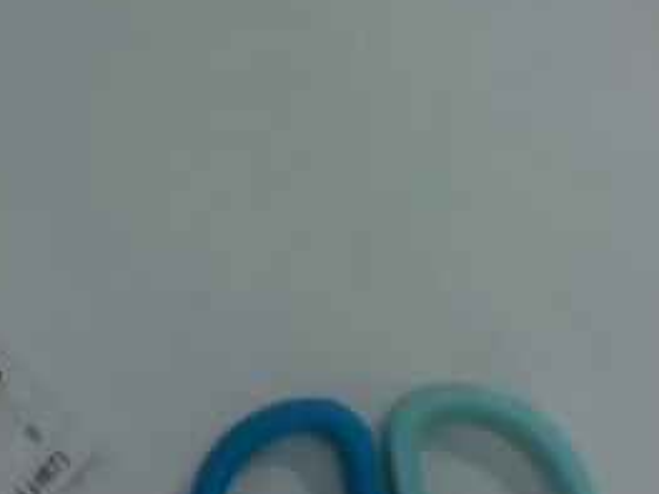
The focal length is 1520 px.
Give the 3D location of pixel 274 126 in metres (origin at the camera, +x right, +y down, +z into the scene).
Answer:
(-0.008, -0.017, 0.217)

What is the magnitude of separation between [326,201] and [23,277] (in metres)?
0.044

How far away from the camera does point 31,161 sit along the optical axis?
213 mm

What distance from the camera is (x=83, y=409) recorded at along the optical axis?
20.6 centimetres

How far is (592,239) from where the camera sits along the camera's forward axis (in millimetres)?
218

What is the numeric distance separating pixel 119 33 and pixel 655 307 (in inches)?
3.30

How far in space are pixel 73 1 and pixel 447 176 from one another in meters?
0.059

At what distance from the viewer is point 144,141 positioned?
0.215 metres

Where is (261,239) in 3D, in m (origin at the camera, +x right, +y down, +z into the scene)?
(-0.009, -0.001, 0.213)

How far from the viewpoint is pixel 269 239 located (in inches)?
8.41

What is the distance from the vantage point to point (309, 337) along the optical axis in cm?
21.1

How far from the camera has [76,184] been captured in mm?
212

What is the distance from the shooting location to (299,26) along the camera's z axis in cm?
22.1

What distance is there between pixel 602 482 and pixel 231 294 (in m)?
0.055

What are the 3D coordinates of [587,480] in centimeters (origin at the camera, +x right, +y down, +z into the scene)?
(3.4, 3.1, 21.0)

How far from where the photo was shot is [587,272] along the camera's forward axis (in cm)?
21.7

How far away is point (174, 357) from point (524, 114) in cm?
6.1
